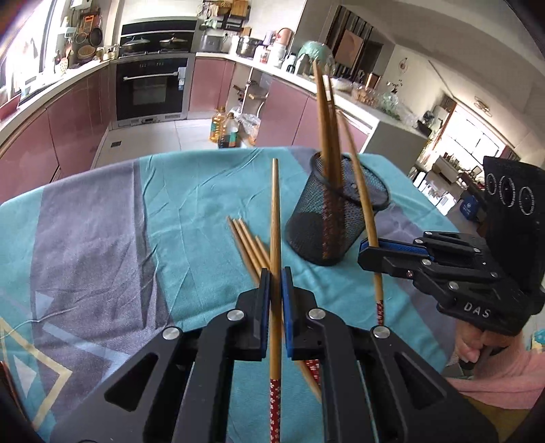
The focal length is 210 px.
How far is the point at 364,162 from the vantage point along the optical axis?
0.479 metres

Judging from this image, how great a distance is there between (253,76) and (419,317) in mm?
1796

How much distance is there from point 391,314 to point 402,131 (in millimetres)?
840

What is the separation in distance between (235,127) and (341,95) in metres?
1.116

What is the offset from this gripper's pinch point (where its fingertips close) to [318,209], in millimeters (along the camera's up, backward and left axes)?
(45, -61, -41)

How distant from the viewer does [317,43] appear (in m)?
1.202

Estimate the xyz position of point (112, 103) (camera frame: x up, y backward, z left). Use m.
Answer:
(1.198, -1.407, 1.661)

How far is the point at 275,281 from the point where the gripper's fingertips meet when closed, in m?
0.017

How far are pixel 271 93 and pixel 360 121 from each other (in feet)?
2.524

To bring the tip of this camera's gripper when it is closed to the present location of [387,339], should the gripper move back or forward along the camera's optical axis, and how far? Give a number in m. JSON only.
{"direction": "back", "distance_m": 0.071}

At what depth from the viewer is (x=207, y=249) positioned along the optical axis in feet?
0.665

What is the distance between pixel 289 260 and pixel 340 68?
4024 mm

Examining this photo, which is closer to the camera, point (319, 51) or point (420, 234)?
point (420, 234)

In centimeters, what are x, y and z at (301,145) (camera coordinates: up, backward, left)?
(39.6, -105.0, -14.3)

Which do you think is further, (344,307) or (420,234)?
(420,234)

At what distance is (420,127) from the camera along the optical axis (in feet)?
6.657

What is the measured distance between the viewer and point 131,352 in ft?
0.364

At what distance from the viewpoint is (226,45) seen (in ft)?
5.715

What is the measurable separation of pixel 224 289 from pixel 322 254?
4.22 inches

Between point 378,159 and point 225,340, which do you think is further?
point 378,159

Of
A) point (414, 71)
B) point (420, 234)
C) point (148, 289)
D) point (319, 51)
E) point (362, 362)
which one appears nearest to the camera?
point (362, 362)

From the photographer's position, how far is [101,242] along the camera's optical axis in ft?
0.533

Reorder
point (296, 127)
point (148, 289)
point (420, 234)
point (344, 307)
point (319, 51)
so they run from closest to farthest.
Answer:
point (148, 289), point (344, 307), point (420, 234), point (296, 127), point (319, 51)

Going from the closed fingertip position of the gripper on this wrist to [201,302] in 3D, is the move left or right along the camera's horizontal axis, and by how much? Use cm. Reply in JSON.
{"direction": "left", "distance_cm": 6.3}

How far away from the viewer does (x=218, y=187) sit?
268 mm

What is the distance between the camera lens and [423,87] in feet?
11.868

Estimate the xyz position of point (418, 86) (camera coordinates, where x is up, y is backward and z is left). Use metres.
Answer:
(3.419, -3.559, -3.664)
